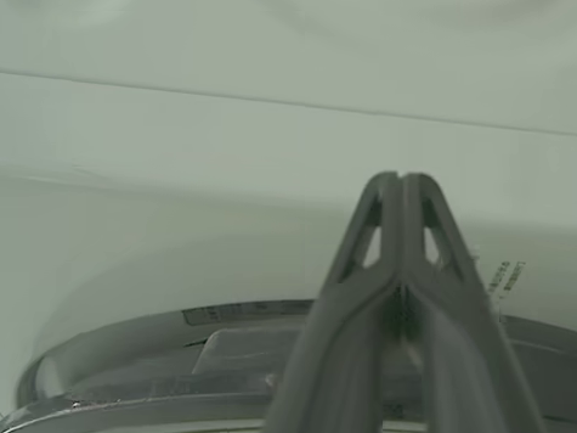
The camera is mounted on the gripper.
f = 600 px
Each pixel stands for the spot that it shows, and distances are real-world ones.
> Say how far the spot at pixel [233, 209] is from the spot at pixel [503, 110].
126 mm
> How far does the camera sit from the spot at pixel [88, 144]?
233 mm
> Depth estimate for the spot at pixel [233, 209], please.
234 mm
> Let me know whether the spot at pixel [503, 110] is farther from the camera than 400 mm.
no
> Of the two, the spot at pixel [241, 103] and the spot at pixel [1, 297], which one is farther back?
the spot at pixel [1, 297]
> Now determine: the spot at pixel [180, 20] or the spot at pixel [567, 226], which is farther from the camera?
the spot at pixel [180, 20]
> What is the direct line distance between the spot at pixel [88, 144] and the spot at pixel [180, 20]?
76 mm
